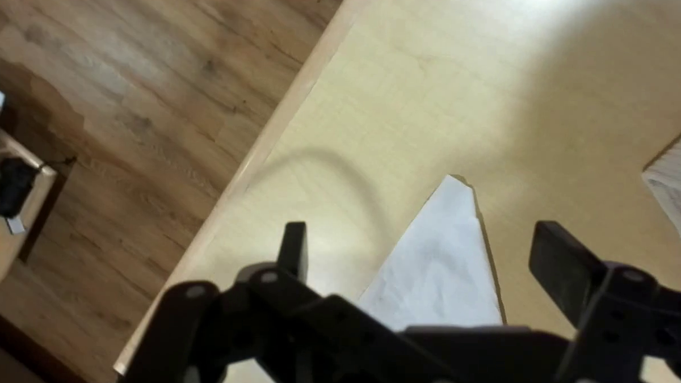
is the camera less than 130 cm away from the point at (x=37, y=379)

no

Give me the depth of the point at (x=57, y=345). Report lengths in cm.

About 168.3 cm.

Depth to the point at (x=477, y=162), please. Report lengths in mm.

It's roughly 410 mm from the lens.

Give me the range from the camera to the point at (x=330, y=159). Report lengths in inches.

Around 17.3 in.

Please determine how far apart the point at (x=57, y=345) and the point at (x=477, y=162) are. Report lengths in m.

Looks like 1.919 m.

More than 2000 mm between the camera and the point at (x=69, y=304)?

no

